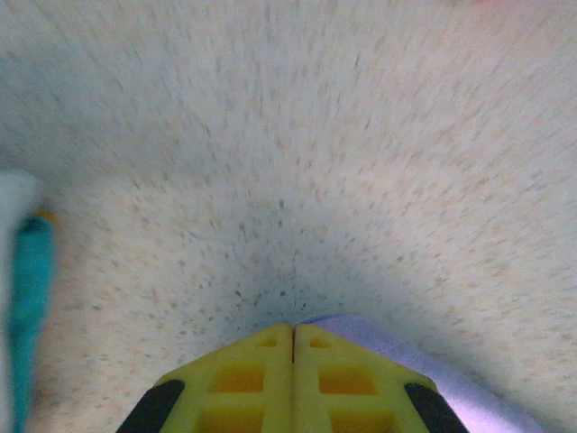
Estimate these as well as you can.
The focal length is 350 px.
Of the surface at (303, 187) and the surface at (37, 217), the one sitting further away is the surface at (303, 187).
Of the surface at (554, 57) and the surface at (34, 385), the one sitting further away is the surface at (554, 57).
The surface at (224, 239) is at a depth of 7.9 in.
